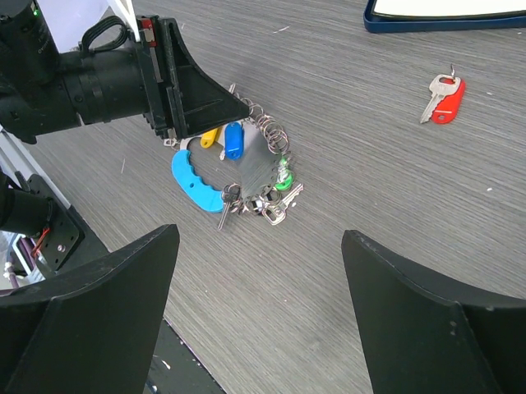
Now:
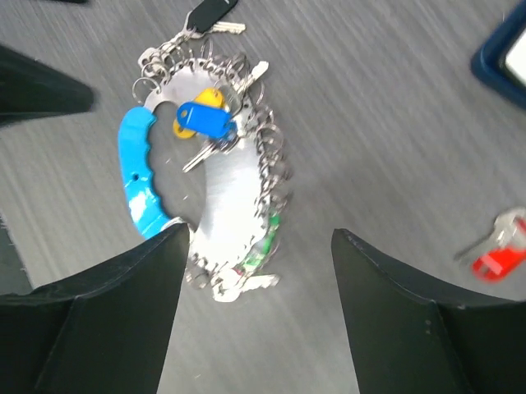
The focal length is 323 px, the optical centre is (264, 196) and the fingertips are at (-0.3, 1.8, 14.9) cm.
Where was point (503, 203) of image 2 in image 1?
[429, 77]
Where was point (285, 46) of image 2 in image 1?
[260, 76]
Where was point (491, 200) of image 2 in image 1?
[420, 80]
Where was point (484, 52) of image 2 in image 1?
[364, 16]
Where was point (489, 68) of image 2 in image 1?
[372, 21]
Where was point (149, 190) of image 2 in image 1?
[202, 185]
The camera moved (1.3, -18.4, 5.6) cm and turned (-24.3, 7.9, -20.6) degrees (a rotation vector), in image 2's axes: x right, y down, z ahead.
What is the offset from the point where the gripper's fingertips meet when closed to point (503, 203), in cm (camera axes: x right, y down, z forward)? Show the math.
Same point in image 1: (429, 77)
Lens distortion: small
Corrected for the turn = (429, 77) rotated by (24.3, -7.9, 20.6) degrees = (470, -19)
Disparity in y = -19 - 203 = -222 px
Pixels from centre = -19 - 196 = -215 px
Depth = (focal length * move down - pixels from centre * move ahead) / disparity = (323 * (-18.4) - (-215) * 5.6) / (-222) = (-5943.2 - (-1204)) / (-222) = -4739.2 / (-222) = 21.3 cm
Right of the camera: about 16.0 cm
Down from the camera: about 0.5 cm
Offset = (right, down, depth) - fingertips = (16.0, 0.5, 21.3) - (-0.3, 1.8, 14.9) = (16.3, -1.3, 6.4) cm
Would closing now pinch that exact spot? no
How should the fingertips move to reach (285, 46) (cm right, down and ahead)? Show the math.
Same point in image 1: (260, 76)
Lens distortion: small
Corrected for the turn = (260, 76) rotated by (24.3, -7.9, 20.6) degrees = (293, -120)
Disparity in y = -120 - 46 = -166 px
Pixels from centre = -120 - 196 = -316 px
Depth = (focal length * move down - pixels from centre * move ahead) / disparity = (323 * (-18.4) - (-316) * 5.6) / (-166) = (-5943.2 - (-1769.6)) / (-166) = -4173.6 / (-166) = 25.1 cm
Right of the camera: about 1.7 cm
Down from the camera: about -11.8 cm
Offset = (right, down, depth) - fingertips = (1.7, -11.8, 25.1) - (-0.3, 1.8, 14.9) = (2.0, -13.6, 10.2) cm
Would closing now pinch that exact spot? no
